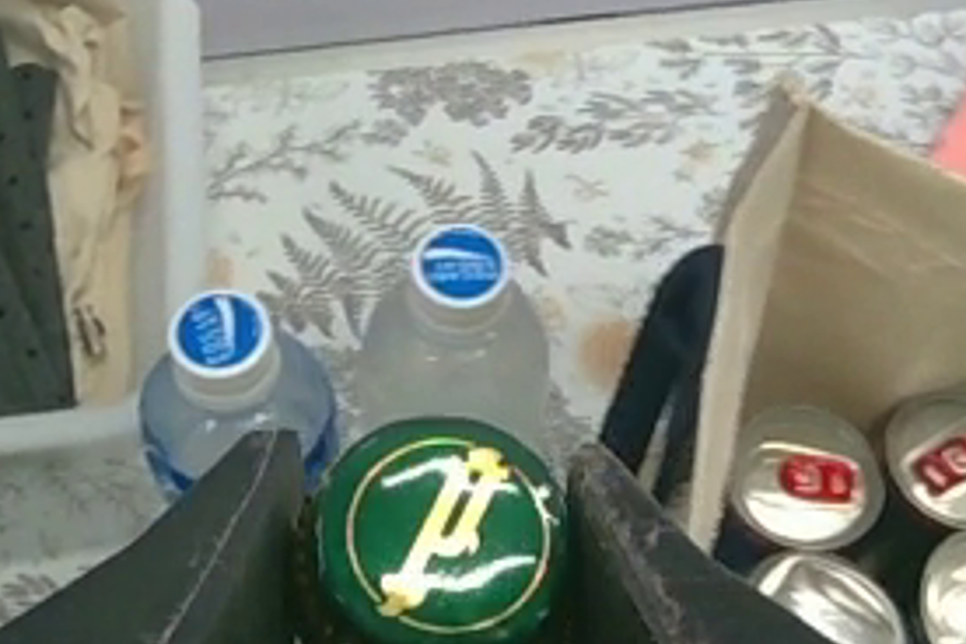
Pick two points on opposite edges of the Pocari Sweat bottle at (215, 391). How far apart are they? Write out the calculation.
Actual size ≈ 5.8 cm
Edges: (142, 397), (331, 382)
Size in the image = √((331 - 142)² + (397 - 382)²) = 190 px
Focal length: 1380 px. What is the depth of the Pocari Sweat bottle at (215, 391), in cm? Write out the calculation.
Depth = focal length × actual size / size in the image = 1380 × 5.8 / 190 = 42.1 cm
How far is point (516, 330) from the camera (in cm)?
43.0
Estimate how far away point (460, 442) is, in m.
0.132
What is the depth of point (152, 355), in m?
0.592
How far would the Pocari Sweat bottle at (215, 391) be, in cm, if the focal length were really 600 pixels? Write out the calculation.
Depth = focal length × actual size / size in the image = 600 × 5.8 / 190 = 18.3 cm
